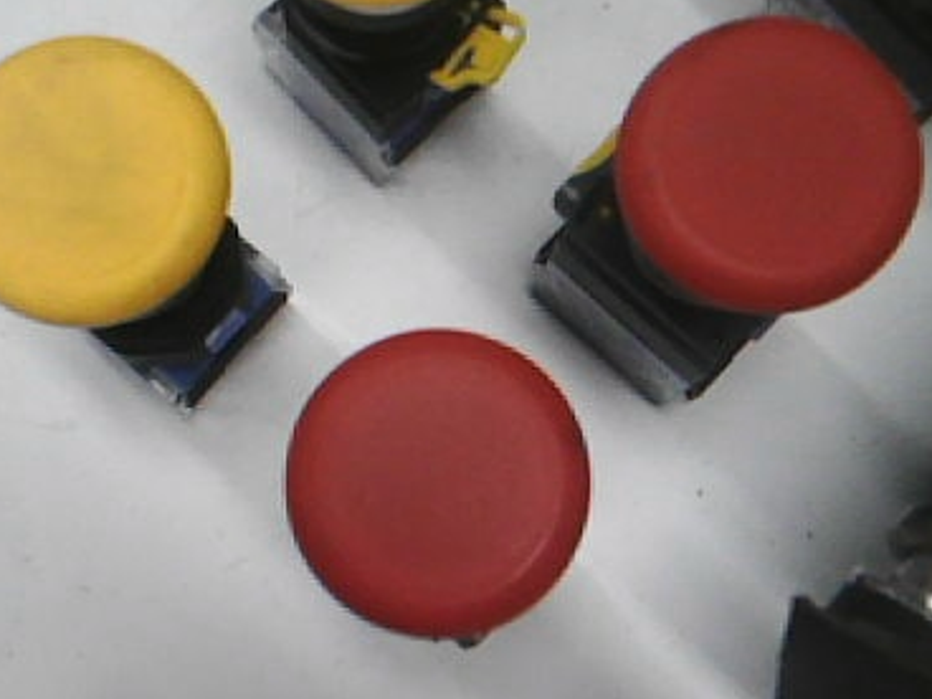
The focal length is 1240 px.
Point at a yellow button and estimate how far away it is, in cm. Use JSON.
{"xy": [82, 158], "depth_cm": 15.9}
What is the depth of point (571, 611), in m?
0.22
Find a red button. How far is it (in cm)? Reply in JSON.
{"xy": [436, 454], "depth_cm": 15.4}
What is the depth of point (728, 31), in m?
0.16
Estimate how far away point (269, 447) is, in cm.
22.9
